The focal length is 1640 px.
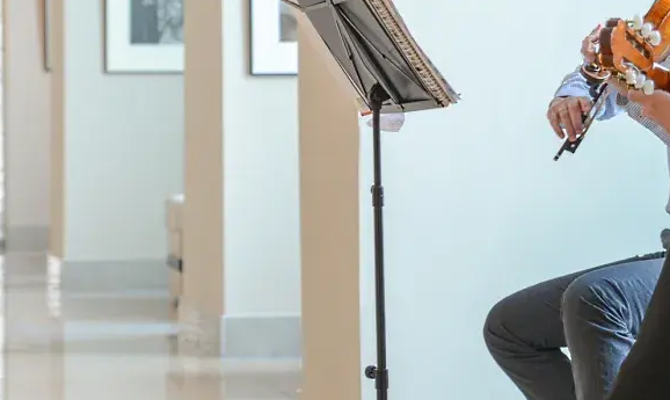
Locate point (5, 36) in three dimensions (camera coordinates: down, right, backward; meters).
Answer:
(-1.19, -2.41, -11.99)

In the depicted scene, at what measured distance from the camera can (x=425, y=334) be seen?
145 inches

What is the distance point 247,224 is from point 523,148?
2407mm

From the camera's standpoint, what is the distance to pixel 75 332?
6813 mm

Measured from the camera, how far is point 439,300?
369cm

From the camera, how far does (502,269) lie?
3.72 metres

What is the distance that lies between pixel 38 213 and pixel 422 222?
878 cm

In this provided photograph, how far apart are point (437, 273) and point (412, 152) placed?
0.28 m

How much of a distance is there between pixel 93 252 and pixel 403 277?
5.23 meters

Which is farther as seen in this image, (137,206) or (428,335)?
(137,206)

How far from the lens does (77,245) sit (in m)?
8.68

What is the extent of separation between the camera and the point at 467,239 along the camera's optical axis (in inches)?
146

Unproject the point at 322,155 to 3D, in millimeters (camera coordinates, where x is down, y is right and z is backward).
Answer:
(-108, -30, -4044)

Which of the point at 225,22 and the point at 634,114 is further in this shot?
the point at 225,22

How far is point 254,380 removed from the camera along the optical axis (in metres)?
5.47

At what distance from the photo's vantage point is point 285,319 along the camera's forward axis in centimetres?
606

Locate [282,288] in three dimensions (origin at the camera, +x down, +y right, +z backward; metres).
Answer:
(0.33, -0.19, -6.06)

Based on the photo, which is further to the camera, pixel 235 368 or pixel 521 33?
pixel 235 368

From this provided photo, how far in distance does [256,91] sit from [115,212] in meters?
2.92

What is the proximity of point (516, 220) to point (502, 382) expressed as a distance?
1.20 ft

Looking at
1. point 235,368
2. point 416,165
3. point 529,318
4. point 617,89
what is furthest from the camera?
point 235,368

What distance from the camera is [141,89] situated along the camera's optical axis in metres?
8.70

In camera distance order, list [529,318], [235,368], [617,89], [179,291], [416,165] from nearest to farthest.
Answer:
[617,89] < [529,318] < [416,165] < [235,368] < [179,291]
